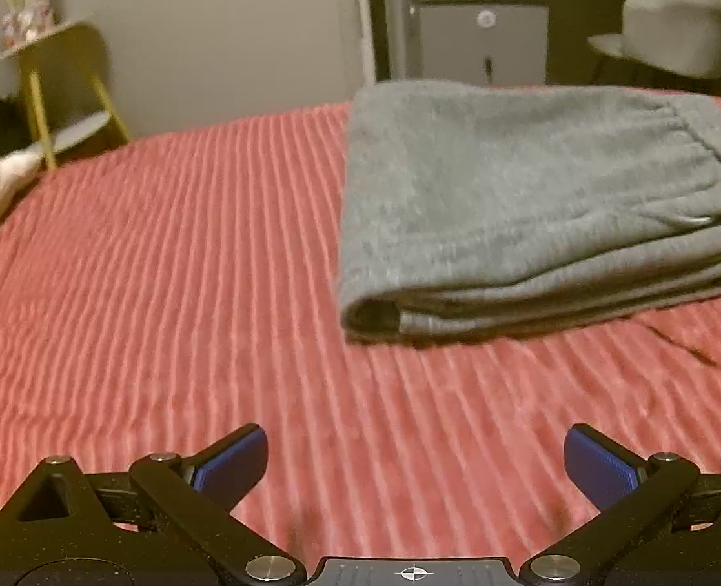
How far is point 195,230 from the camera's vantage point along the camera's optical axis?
384 millimetres

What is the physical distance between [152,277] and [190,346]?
9.4 cm

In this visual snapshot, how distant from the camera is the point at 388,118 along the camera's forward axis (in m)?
0.337

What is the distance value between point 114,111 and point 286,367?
188.3 cm

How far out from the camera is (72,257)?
386 millimetres

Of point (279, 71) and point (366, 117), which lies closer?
point (366, 117)

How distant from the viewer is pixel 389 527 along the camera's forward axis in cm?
18.1

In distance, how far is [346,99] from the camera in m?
1.810

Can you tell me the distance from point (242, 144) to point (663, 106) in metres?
0.414

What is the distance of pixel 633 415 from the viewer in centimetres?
20.2

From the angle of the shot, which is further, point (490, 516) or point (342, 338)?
point (342, 338)

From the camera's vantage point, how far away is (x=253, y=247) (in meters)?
0.350

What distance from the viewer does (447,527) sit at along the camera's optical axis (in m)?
0.177

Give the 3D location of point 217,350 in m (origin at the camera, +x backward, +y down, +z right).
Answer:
(-0.269, 0.032, -0.083)

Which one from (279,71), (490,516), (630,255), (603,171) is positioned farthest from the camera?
(279,71)

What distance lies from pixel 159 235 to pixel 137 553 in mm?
365

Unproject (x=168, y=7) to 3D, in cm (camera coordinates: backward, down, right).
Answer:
(-150.3, -108.2, -76.0)

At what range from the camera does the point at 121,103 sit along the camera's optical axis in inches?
67.16

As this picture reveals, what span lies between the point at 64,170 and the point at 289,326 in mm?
491

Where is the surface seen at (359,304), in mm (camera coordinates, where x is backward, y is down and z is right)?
(-249, 6, 0)

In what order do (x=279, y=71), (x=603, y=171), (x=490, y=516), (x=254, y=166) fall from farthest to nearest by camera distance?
(x=279, y=71)
(x=254, y=166)
(x=603, y=171)
(x=490, y=516)

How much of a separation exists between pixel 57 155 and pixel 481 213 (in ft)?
5.762

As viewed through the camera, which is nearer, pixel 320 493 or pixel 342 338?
pixel 320 493
